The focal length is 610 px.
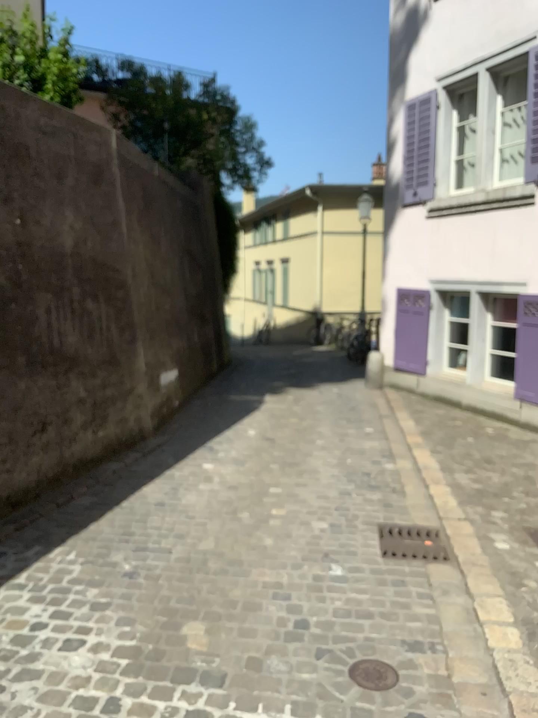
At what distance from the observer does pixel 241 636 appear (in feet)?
8.05

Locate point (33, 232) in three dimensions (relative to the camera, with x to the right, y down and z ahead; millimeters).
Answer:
(-1617, -848, 4160)

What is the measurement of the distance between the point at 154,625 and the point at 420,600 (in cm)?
120

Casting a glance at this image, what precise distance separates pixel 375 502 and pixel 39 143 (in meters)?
3.44

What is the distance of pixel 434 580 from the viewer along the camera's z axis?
2.98m

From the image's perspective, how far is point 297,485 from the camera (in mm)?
4469

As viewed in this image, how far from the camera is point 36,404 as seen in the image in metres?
4.03

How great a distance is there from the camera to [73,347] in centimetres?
451

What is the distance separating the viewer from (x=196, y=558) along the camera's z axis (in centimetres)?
317

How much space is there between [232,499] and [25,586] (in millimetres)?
1553

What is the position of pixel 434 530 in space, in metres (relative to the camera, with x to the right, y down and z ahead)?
(0.98, 1.03, 3.62)

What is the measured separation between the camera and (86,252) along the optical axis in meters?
4.78

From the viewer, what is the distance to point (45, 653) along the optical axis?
232 cm

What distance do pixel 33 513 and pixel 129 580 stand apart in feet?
3.69

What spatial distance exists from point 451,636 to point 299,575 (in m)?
0.79

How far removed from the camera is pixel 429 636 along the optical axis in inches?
98.1

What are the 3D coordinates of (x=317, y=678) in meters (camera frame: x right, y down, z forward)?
(0.17, 1.17, 2.21)
